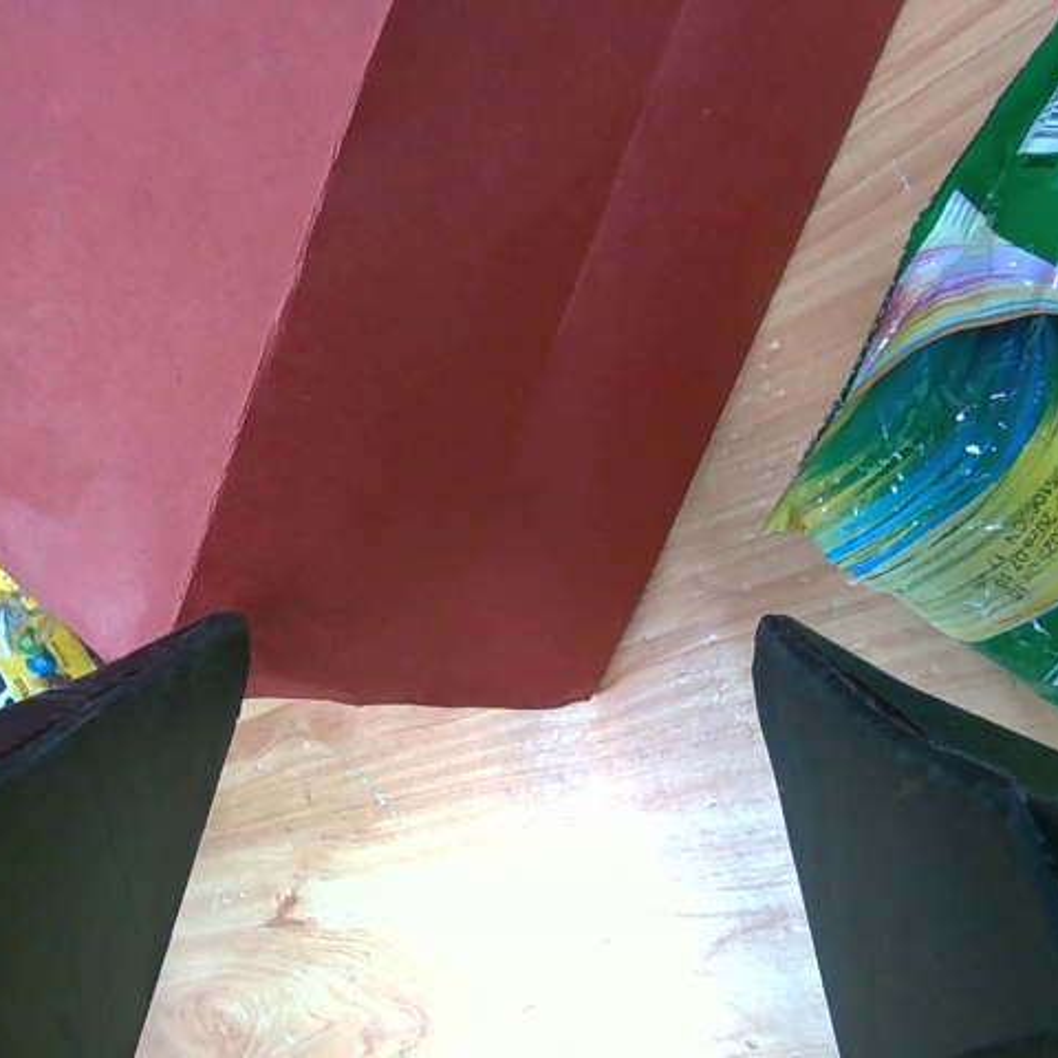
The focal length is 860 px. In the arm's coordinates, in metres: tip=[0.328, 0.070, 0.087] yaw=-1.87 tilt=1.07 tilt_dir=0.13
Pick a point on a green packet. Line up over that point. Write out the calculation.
Green packet: at (1021, 468)
Spot straight below the gripper: (692, 617)
Offset right in the image ≈ 0.076 m
Offset up in the image ≈ 0.028 m
Image right, in the arm's axes = (cos(yaw), sin(yaw)) = (cos(-1.87), sin(-1.87)) = (-0.295, -0.956)
Image up, in the arm's axes = (-sin(yaw), cos(yaw)) = (0.956, -0.295)
Move = offset right * image right + offset up * image up = 0.076 * (-0.295, -0.956) + 0.028 * (0.956, -0.295) = (0.004, -0.081) m
Goal = tip + move = (0.328, 0.070) + (0.004, -0.081) = (0.332, -0.011) m
Distance to move = sqrt(0.004^2 + (-0.081)^2) = 0.081 m
Lined up to begin with (within 0.02 m)? 0.081 >= 0.02, so no
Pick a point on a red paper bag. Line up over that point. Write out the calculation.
Red paper bag: at (322, 318)
Spot straight below the gripper: (692, 617)
Offset right in the image ≈ -0.008 m
Offset up in the image ≈ 0.051 m
Image right, in the arm's axes = (cos(yaw), sin(yaw)) = (cos(-1.87), sin(-1.87)) = (-0.295, -0.956)
Image up, in the arm's axes = (-sin(yaw), cos(yaw)) = (0.956, -0.295)
Move = offset right * image right + offset up * image up = -0.008 * (-0.295, -0.956) + 0.051 * (0.956, -0.295) = (0.051, -0.007) m
Goal = tip + move = (0.328, 0.070) + (0.051, -0.007) = (0.379, 0.063) m
Distance to move = sqrt(0.051^2 + (-0.007)^2) = 0.051 m
Lined up to begin with (within 0.02 m)? 0.051 >= 0.02, so no
